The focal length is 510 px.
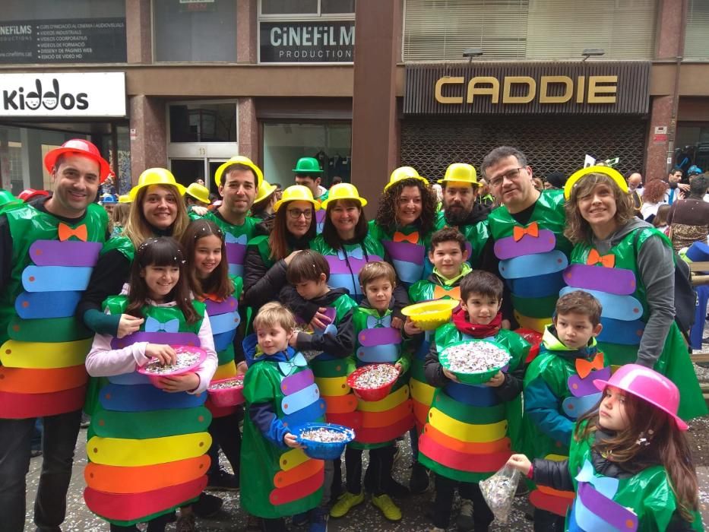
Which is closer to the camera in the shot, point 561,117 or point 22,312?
point 22,312

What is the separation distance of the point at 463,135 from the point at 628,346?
36.0ft

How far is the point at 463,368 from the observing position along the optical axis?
93.0 inches

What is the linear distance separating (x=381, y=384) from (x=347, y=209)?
119 centimetres

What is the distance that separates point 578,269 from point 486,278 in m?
0.53

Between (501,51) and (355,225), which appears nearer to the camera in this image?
(355,225)

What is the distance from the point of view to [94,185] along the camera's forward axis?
2.59 m

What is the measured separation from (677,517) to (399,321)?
1.65 meters

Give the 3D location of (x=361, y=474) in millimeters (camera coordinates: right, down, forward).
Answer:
(44, 1354, 3299)

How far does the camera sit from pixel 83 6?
14.1 m

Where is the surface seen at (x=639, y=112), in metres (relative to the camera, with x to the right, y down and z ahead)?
(6.60, -3.56, 11.77)

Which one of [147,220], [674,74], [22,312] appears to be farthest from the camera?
[674,74]

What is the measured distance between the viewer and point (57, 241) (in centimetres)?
252

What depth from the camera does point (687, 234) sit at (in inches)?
266

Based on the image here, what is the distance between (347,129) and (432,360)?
11769 mm

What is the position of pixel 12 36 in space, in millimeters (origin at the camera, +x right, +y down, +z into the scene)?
(-9749, -6532, 14484)

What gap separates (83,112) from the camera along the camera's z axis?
1388 centimetres

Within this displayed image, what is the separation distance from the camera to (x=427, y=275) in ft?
11.0

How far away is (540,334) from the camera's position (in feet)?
9.92

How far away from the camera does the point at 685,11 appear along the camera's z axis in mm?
11633

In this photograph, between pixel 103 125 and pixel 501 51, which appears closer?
pixel 501 51

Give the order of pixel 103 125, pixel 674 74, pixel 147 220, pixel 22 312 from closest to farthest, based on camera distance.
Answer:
pixel 22 312
pixel 147 220
pixel 674 74
pixel 103 125

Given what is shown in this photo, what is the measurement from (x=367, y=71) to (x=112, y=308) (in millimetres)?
4105
